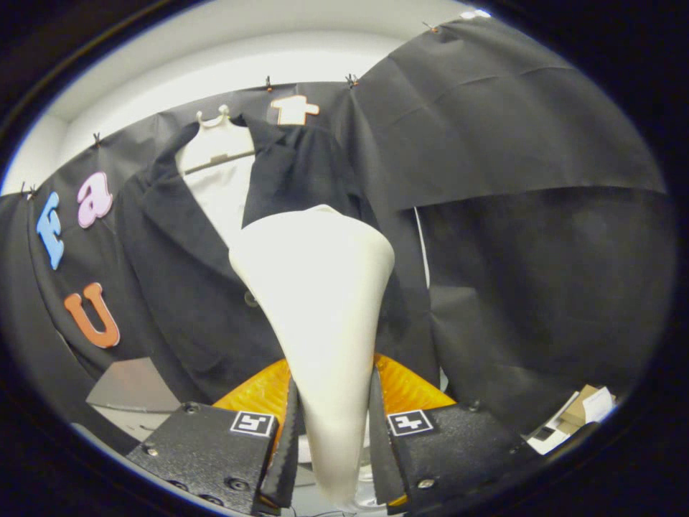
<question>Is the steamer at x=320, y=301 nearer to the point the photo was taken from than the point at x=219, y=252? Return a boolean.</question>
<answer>True</answer>
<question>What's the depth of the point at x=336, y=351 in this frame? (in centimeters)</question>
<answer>Approximately 10.5 cm.</answer>
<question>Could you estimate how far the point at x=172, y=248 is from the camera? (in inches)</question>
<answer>Approximately 10.0 in.</answer>
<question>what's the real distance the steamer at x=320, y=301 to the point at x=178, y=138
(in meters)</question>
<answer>Approximately 0.410 m.</answer>
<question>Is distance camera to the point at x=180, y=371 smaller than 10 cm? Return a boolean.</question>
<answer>False</answer>
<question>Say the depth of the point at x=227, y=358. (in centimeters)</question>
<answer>Approximately 26.6 cm.</answer>
